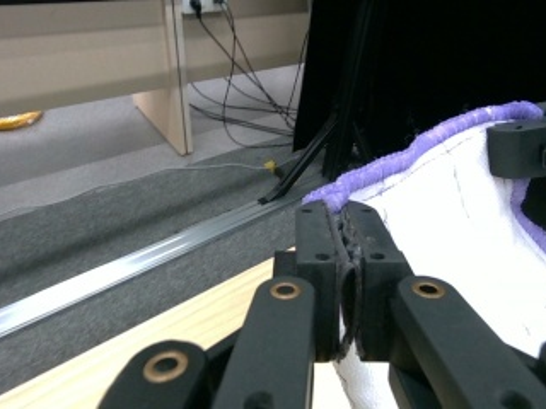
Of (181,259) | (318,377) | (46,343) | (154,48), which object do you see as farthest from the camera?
(154,48)

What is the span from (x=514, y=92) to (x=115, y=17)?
120.3 cm

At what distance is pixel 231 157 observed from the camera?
5.452ft

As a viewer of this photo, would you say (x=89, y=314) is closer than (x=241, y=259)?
Yes

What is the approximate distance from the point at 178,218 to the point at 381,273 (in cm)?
133.6

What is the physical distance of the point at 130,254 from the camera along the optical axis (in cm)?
121.9

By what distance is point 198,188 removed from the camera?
4.888ft

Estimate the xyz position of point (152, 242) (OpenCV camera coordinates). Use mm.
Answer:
(-396, 128, 1267)

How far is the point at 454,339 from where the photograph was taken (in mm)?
54

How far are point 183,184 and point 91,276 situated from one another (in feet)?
1.628

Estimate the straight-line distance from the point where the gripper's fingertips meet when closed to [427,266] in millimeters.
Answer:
51

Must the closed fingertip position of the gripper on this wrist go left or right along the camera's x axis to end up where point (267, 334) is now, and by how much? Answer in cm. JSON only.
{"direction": "left", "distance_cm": 2.0}

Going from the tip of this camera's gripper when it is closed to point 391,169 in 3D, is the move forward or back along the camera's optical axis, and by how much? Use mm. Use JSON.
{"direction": "forward", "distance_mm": 32}

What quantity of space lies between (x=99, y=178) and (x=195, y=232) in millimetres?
489

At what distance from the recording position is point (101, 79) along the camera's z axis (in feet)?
4.291

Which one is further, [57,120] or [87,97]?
[57,120]

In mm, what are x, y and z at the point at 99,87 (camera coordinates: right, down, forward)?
(-592, -402, 1321)

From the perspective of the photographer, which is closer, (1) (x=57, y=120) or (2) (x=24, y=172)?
(2) (x=24, y=172)

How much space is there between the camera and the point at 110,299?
110.6 cm

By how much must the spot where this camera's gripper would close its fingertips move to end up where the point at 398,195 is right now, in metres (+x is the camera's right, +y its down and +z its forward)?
(0.030, -0.011, 0.029)

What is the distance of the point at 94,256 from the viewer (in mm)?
1208

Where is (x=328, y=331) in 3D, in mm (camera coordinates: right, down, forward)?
(12, 26, 76)

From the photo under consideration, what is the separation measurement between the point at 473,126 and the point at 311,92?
1257 mm

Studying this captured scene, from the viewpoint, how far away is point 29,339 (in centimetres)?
100.6

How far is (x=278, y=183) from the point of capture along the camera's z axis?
146.1 centimetres

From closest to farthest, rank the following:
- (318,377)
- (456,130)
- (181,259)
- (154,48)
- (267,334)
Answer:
(267,334) → (456,130) → (318,377) → (181,259) → (154,48)

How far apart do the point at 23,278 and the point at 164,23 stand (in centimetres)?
92.9
